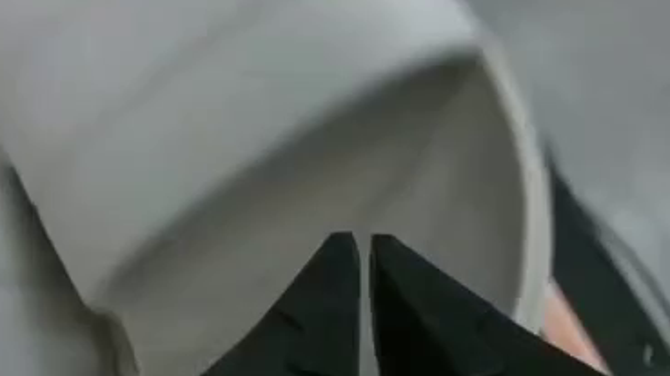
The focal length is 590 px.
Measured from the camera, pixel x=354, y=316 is 7.7 centimetres away.
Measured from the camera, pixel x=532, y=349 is 6.6 centimetres away.
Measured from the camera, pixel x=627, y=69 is 129.4 centimetres away.
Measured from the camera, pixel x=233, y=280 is 12.6 centimetres away.
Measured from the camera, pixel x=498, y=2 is 136.2 centimetres away.
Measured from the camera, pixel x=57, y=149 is 12.1 centimetres away.
